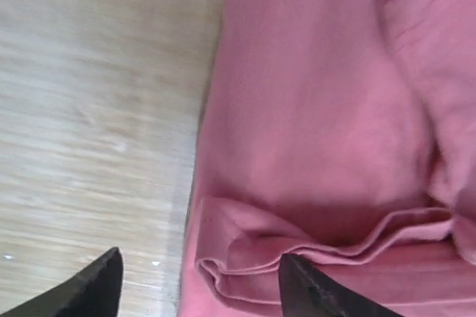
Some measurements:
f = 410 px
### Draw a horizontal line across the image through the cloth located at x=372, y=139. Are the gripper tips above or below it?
below

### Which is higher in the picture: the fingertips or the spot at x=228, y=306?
the fingertips

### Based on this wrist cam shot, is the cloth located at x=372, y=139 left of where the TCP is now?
nope

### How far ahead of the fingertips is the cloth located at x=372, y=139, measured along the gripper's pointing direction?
2.0 inches

